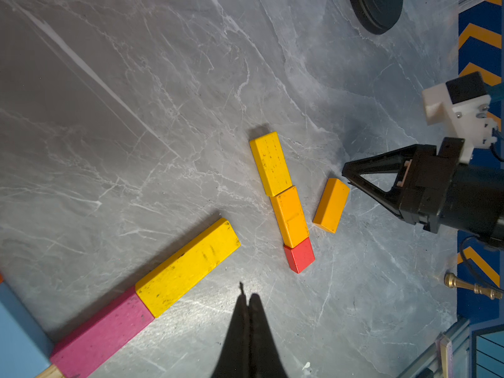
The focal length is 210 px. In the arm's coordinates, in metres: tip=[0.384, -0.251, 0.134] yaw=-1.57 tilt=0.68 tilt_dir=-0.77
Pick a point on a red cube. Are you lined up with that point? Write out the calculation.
Red cube: at (299, 255)
Spot straight below the gripper: (192, 247)
Gap right in the picture ≈ 0.123 m
Gap up in the picture ≈ -0.024 m
Picture right, in the arm's axes = (cos(yaw), sin(yaw)) = (cos(-1.57), sin(-1.57)) = (0.001, -1.000)
Picture up, in the arm's axes = (-sin(yaw), cos(yaw)) = (1.000, 0.001)
Move = gap right * picture right + gap up * picture up = 0.123 * (0.001, -1.000) + (-0.024) * (1.000, 0.001) = (-0.024, -0.123) m
Target = tip + move = (0.384, -0.251) + (-0.024, -0.123) = (0.360, -0.374) m
Length of the move = sqrt((-0.024)^2 + (-0.123)^2) = 0.125 m
Lined up (within 0.02 m)? 0.125 >= 0.02, so no
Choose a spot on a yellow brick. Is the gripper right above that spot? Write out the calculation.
Yellow brick: at (270, 163)
Spot straight below the gripper: (192, 247)
Gap right in the picture ≈ 0.080 m
Gap up in the picture ≈ 0.072 m
Picture right, in the arm's axes = (cos(yaw), sin(yaw)) = (cos(-1.57), sin(-1.57)) = (0.001, -1.000)
Picture up, in the arm's axes = (-sin(yaw), cos(yaw)) = (1.000, 0.001)
Move = gap right * picture right + gap up * picture up = 0.080 * (0.001, -1.000) + 0.072 * (1.000, 0.001) = (0.072, -0.080) m
Target = tip + move = (0.384, -0.251) + (0.072, -0.080) = (0.456, -0.331) m
Length of the move = sqrt(0.072^2 + (-0.080)^2) = 0.108 m
Lined up (within 0.02 m)? 0.108 >= 0.02, so no
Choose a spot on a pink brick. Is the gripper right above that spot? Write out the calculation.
Pink brick: at (101, 330)
Spot straight below the gripper: (192, 247)
Gap right in the picture ≈ -0.066 m
Gap up in the picture ≈ -0.049 m
Picture right, in the arm's axes = (cos(yaw), sin(yaw)) = (cos(-1.57), sin(-1.57)) = (0.001, -1.000)
Picture up, in the arm's axes = (-sin(yaw), cos(yaw)) = (1.000, 0.001)
Move = gap right * picture right + gap up * picture up = -0.066 * (0.001, -1.000) + (-0.049) * (1.000, 0.001) = (-0.049, 0.066) m
Target = tip + move = (0.384, -0.251) + (-0.049, 0.066) = (0.335, -0.185) m
Length of the move = sqrt((-0.049)^2 + 0.066^2) = 0.082 m
Lined up (within 0.02 m)? 0.082 >= 0.02, so no
